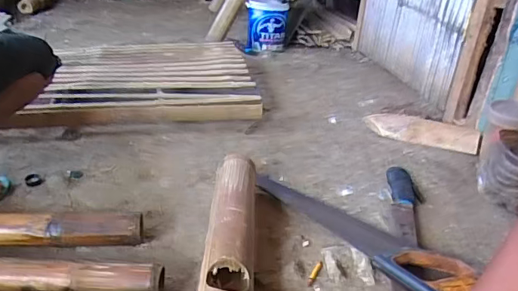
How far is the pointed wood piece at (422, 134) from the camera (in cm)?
117.5
